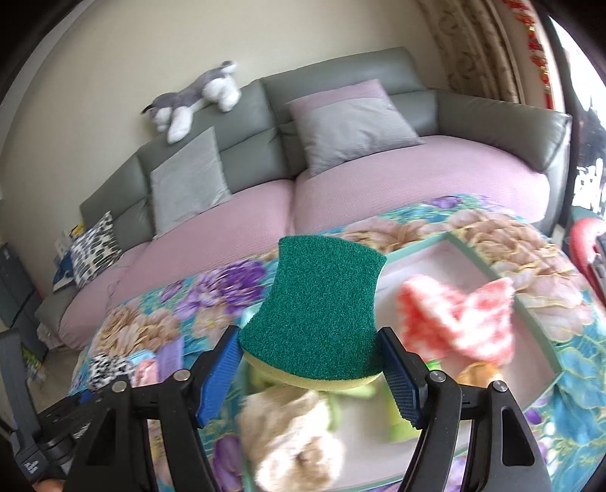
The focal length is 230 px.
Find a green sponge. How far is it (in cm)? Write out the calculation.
Pixel: (312, 333)
Endpoints: (259, 310), (373, 315)
Size in pixels = sqrt((373 - 259)^2 + (315 - 310)^2) = 114 px
True size ≈ 5.9 cm
Distance from the camera = focal length * true size / size in pixels = 230 * 5.9 / 114 = 11.9 cm
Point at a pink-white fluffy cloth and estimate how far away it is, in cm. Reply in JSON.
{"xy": [440, 320], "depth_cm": 16.4}
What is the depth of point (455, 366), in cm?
16.9
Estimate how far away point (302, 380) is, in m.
0.099
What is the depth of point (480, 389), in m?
0.061
